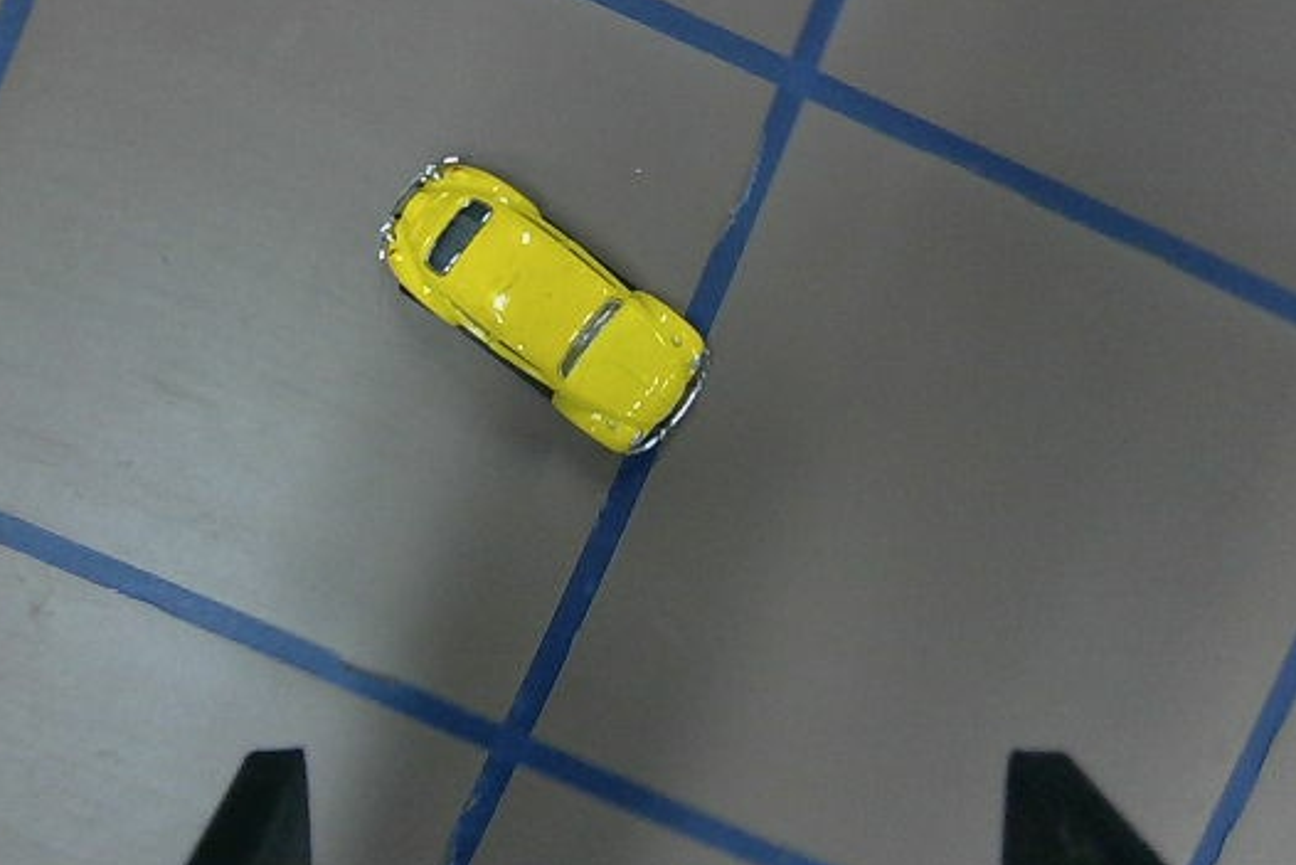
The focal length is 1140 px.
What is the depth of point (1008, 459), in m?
0.380
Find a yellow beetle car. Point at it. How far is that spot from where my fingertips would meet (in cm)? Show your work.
Where the fingertips would meet: pixel (646, 777), depth ≈ 16.0 cm
Yellow beetle car: pixel (471, 252), depth ≈ 34.4 cm
Ahead = object depth - fingertip depth = 34.4 - 16.0 = 18.4 cm
Right of the fingertips ≈ -3.9 cm
Down from the fingertips ≈ -9.2 cm
Total distance = √(ahead² + right² + down²) = √(18.4² + (-3.9)² + (-9.2)²) = 20.9 cm
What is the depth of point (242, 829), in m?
0.124
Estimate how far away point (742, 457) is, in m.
0.374
